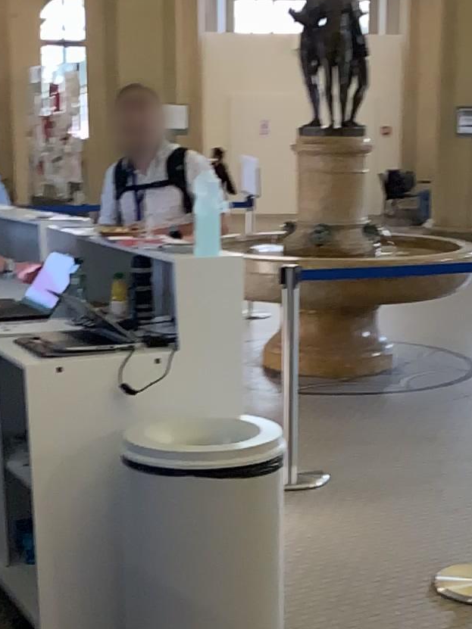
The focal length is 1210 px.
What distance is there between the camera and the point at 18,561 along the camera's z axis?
3770 mm

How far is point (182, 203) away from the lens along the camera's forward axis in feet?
16.0

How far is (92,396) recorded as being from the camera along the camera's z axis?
3.49 m

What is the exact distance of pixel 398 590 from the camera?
4.04 metres

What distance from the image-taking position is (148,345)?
12.0ft
